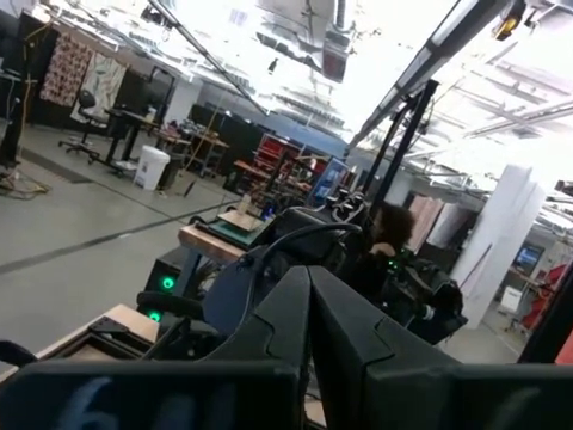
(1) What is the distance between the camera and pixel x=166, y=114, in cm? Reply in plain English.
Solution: In camera coordinates, pixel x=166, y=114 has a depth of 564.1 centimeters.
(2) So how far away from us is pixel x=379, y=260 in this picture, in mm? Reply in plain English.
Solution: In this image, the depth of pixel x=379, y=260 is roughly 1869 millimeters.
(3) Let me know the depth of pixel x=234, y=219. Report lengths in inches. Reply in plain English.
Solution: From the viewpoint of this photo, pixel x=234, y=219 is 84.8 inches away.
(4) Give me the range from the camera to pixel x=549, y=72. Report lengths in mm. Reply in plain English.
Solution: In this image, the depth of pixel x=549, y=72 is roughly 3580 millimeters.
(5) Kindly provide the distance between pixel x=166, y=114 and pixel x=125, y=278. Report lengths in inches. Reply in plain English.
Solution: Going straight from pixel x=166, y=114 to pixel x=125, y=278 covers 138.1 inches.
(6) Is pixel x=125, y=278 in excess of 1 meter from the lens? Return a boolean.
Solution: True
